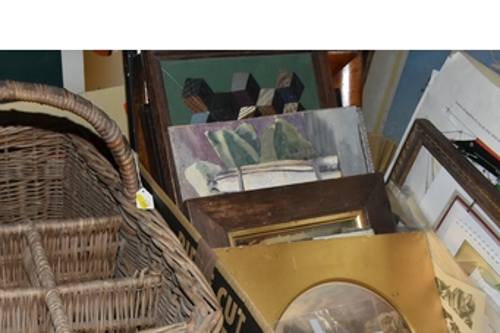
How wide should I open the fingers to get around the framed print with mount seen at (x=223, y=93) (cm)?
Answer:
26 cm.
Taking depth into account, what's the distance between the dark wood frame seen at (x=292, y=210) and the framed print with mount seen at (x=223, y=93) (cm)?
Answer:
19 cm.
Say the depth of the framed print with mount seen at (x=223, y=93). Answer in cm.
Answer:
132 cm.
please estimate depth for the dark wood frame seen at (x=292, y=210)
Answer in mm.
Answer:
1244 mm.
